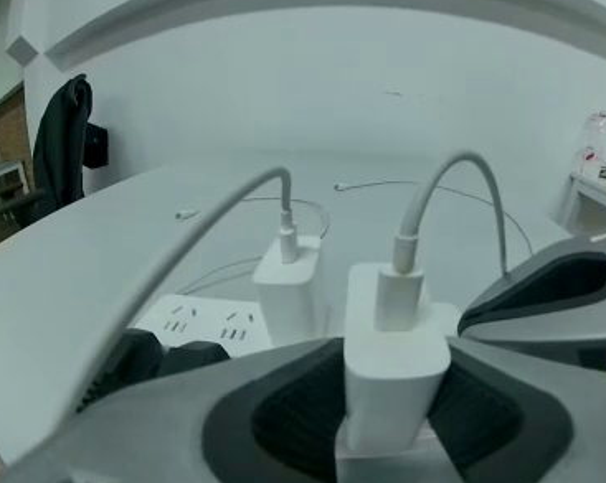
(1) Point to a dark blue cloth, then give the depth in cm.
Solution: not visible
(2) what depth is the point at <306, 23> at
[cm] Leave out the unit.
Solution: 79.7
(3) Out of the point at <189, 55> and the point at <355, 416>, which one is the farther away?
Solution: point at <189, 55>
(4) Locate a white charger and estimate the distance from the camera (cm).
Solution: <398, 340>, 8.3 cm
